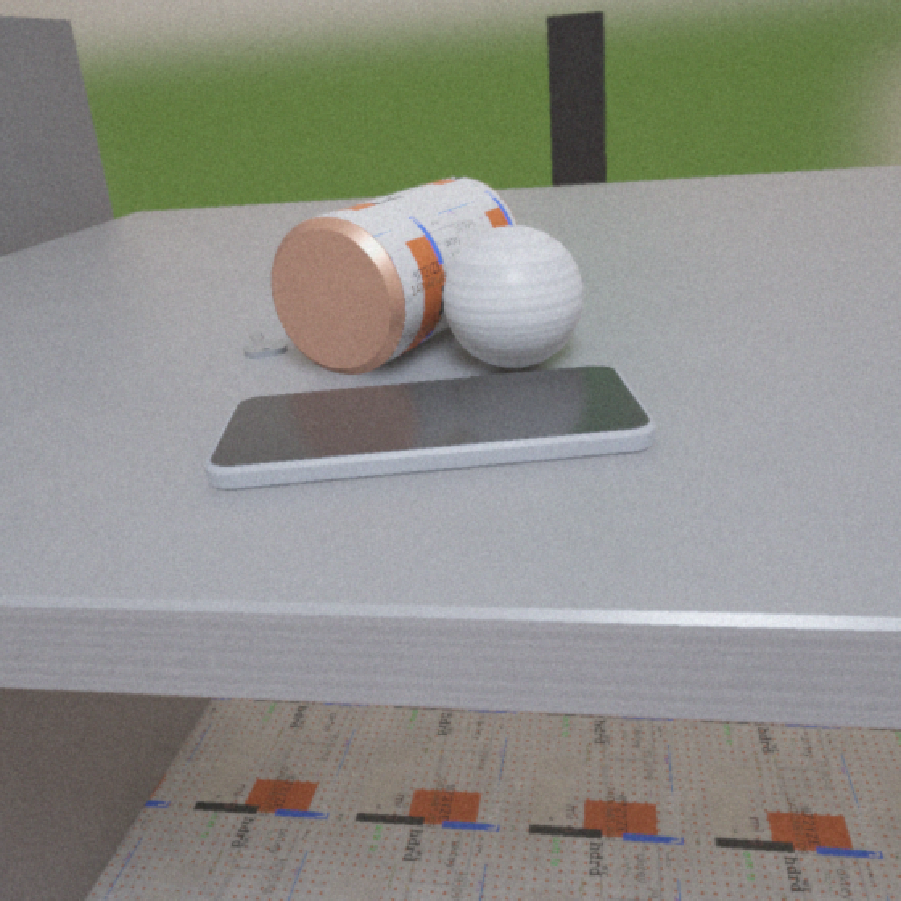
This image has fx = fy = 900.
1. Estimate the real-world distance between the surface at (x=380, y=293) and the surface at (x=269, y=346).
90 mm
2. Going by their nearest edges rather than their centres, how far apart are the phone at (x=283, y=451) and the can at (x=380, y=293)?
27 mm
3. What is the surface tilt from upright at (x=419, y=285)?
6 degrees
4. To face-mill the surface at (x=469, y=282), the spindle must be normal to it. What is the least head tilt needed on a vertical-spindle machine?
65 degrees
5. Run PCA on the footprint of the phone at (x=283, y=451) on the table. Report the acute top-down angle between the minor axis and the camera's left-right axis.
89 degrees
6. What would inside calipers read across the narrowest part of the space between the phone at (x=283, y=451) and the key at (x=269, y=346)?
79 mm
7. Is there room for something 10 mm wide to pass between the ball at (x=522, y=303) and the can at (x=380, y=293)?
no
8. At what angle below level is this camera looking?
23 degrees
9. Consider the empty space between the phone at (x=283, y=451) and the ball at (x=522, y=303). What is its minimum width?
12 mm
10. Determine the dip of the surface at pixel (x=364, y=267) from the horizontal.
90 degrees
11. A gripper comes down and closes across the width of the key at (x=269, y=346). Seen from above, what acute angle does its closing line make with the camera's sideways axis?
18 degrees
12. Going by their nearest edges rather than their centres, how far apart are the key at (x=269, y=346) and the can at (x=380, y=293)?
24 mm
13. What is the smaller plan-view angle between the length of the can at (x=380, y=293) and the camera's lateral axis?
62 degrees
